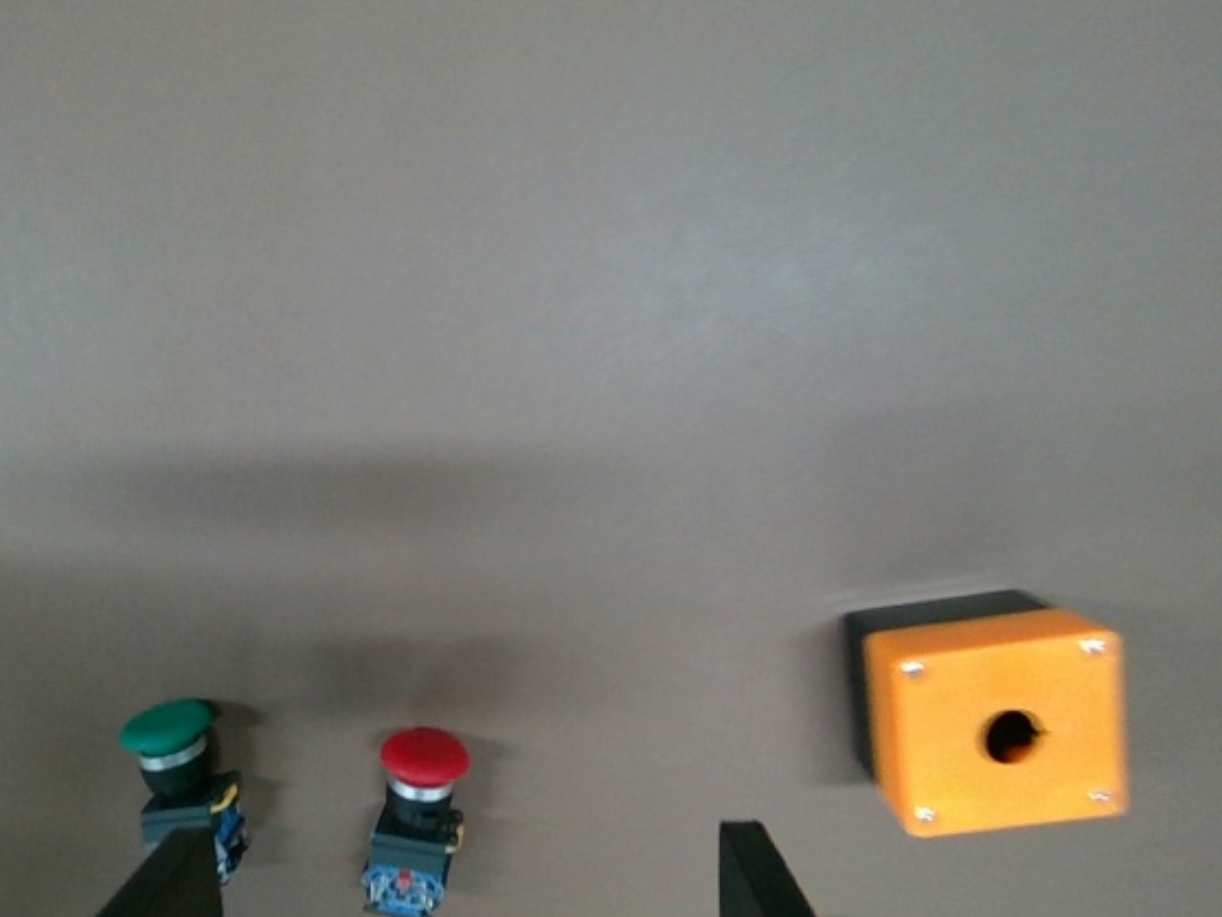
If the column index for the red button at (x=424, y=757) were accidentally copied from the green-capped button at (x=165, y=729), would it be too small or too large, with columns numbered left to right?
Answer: Too small.
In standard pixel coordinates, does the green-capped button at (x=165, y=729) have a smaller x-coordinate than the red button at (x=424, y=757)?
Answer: Yes.
